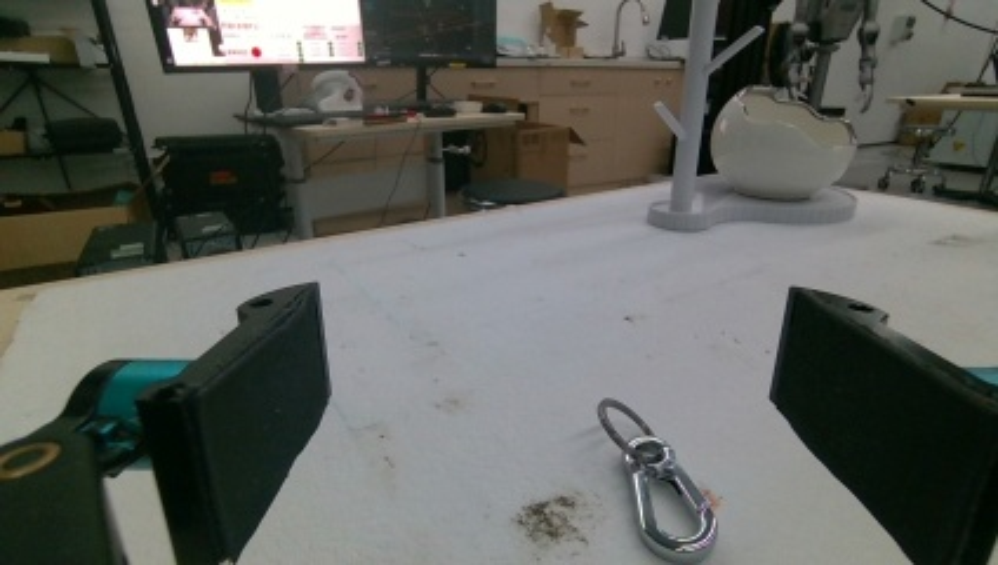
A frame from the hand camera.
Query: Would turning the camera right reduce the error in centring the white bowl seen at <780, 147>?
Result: yes
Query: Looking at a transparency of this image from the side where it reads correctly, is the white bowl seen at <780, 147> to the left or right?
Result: right
